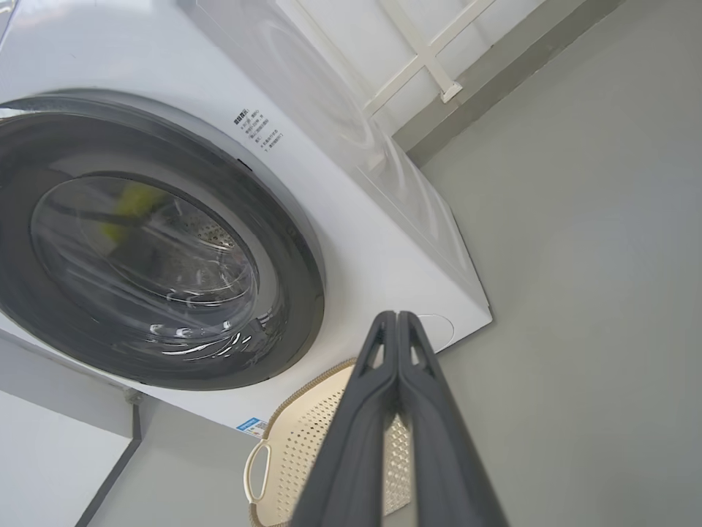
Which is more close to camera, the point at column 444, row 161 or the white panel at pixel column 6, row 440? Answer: That would be the point at column 444, row 161.
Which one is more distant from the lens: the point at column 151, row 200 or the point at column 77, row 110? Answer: Looks like the point at column 151, row 200.
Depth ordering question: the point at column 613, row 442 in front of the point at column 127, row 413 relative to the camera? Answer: Yes.
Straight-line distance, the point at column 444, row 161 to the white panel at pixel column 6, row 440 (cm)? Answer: My estimate is 187.9 centimeters.
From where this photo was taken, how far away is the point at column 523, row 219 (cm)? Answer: Somewhere near 67.5 centimeters.
